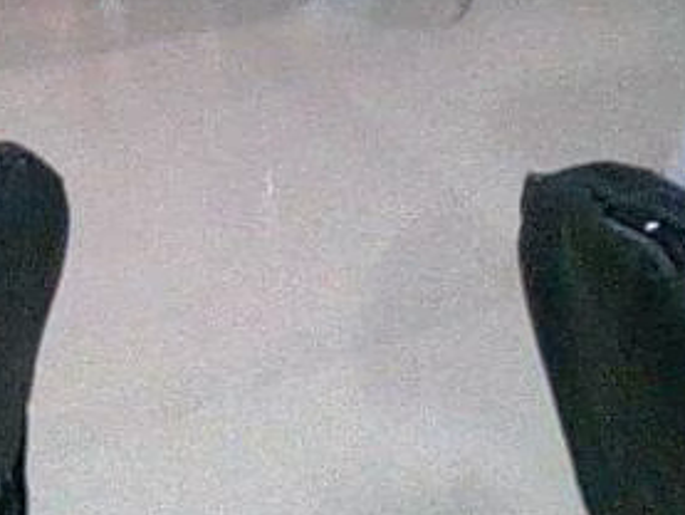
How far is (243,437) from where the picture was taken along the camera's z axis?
92.9 centimetres

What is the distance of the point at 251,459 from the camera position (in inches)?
35.81

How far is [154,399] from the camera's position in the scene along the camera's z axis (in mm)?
963

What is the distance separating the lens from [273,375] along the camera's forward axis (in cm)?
98.7
